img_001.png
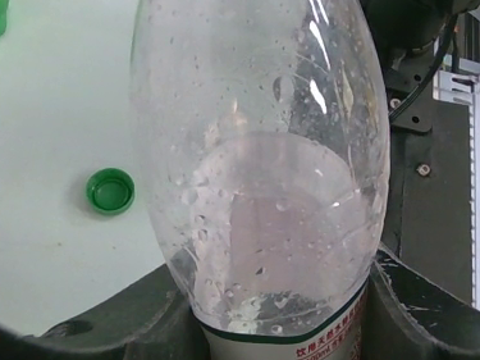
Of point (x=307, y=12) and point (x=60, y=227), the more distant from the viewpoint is point (x=60, y=227).
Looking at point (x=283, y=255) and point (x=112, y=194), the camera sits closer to point (x=283, y=255).
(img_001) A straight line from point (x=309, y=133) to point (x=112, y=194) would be 27.4 centimeters long.
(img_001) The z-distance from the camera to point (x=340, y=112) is 9.1 centimeters.
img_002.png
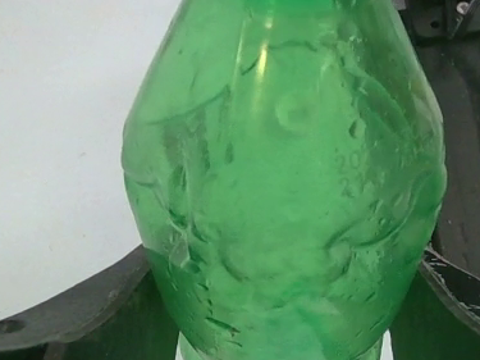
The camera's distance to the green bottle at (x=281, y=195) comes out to 8.0 centimeters.
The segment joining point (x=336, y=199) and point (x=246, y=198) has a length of 1.5 centimeters.
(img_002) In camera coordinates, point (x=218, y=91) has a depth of 7.8 centimeters.
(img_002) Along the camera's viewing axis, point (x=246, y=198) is 8.2 centimeters out.
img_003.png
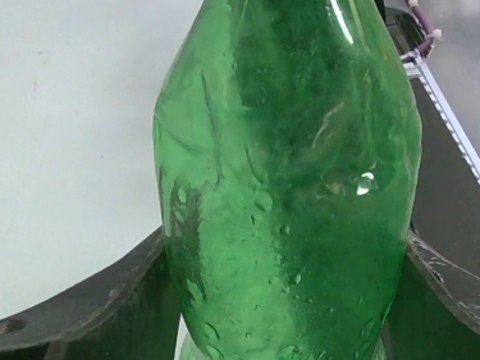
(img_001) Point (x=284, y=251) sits 9.1 centimeters from the camera.
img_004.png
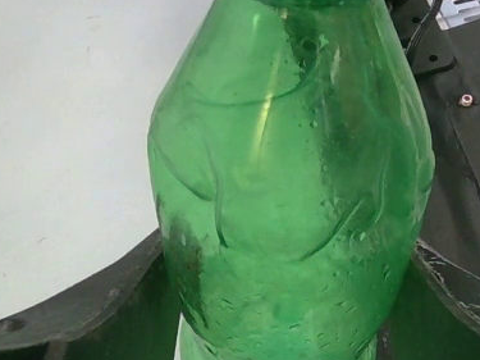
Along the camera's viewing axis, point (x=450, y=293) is 8.9 centimeters out.
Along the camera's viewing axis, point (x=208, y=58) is 9.0 centimeters out.
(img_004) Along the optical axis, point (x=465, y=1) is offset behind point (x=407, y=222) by 27.6 centimeters.
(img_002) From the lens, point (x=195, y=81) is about 8.0 centimeters away.
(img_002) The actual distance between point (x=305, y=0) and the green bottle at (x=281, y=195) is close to 3.0 centimeters.
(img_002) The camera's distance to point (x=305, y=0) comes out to 7.1 centimeters.
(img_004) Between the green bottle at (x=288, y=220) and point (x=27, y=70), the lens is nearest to the green bottle at (x=288, y=220).
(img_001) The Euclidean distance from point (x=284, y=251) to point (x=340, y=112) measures 2.7 centimeters.
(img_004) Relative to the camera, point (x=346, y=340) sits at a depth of 11.0 centimeters.
